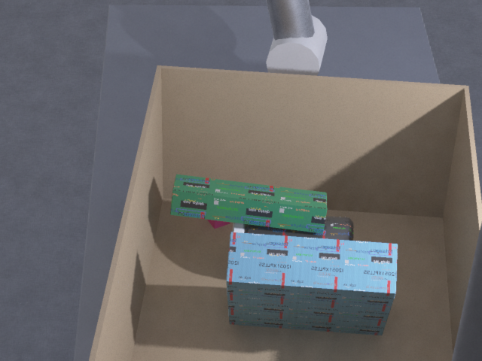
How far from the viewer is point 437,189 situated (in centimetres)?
172.9

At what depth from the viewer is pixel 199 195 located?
157.4 centimetres

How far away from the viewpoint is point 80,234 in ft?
9.531

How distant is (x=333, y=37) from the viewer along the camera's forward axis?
212.0 cm

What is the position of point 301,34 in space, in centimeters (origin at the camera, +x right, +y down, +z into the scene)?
(8.5, -20.5, 179.1)

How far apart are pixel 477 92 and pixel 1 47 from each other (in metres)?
1.299

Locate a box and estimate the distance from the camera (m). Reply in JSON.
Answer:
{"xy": [248, 203], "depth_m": 1.576}

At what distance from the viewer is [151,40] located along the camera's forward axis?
2.099m

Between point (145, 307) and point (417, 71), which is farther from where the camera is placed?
point (417, 71)

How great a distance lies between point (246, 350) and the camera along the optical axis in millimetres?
1553

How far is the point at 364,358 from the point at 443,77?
200.3 centimetres

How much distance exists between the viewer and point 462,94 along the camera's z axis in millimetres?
1630

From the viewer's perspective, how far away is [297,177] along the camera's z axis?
5.692 feet

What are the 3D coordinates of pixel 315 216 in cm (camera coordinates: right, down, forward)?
(9.3, 4.4, 157.9)

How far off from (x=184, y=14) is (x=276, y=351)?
79.7 centimetres

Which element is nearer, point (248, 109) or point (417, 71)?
point (248, 109)

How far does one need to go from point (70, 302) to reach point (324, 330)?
124.7 cm

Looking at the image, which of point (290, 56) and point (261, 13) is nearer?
point (290, 56)
